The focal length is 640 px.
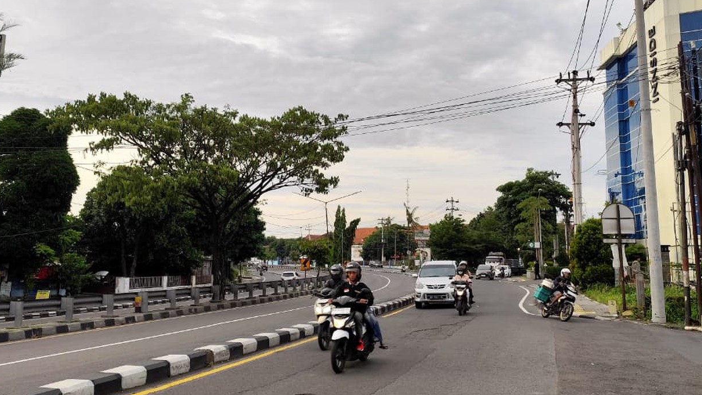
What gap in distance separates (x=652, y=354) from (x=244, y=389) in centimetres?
706

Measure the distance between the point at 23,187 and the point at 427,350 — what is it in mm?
31599

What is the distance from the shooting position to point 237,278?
62.8 meters

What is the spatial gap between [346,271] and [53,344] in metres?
7.96

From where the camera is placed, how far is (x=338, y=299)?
30.2 feet

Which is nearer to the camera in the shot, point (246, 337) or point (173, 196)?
point (246, 337)

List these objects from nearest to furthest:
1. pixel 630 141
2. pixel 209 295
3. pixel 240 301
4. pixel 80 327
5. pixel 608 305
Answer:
pixel 80 327 → pixel 608 305 → pixel 240 301 → pixel 209 295 → pixel 630 141

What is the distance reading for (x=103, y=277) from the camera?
44126 mm

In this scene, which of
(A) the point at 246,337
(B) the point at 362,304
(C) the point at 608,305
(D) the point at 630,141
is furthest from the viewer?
(D) the point at 630,141

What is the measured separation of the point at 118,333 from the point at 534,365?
11767mm

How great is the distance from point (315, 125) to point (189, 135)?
18.0 ft

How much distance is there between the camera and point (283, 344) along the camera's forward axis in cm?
1265

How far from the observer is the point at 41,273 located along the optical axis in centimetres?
3890

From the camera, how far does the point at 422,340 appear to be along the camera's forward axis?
12.8 meters

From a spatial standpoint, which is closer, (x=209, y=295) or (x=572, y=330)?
(x=572, y=330)

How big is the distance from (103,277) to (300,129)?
23.6m

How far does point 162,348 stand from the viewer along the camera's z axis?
1225 cm

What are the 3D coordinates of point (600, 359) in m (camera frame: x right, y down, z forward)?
(3.85, 2.50, 10.21)

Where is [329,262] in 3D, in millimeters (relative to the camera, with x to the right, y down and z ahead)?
(-1885, 5613, 56287)

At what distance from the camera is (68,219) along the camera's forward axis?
4087 centimetres

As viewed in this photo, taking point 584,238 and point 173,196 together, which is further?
point 584,238

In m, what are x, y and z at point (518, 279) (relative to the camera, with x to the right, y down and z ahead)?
(15.74, 7.69, 61.63)

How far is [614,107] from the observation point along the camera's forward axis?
58.1 meters
